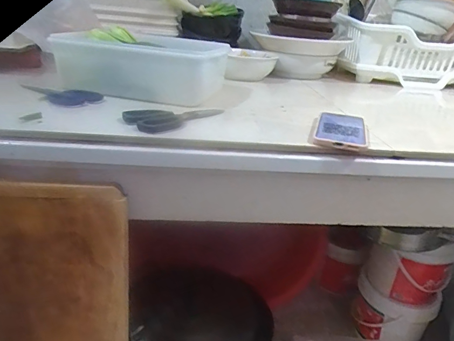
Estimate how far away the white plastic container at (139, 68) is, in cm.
74.7
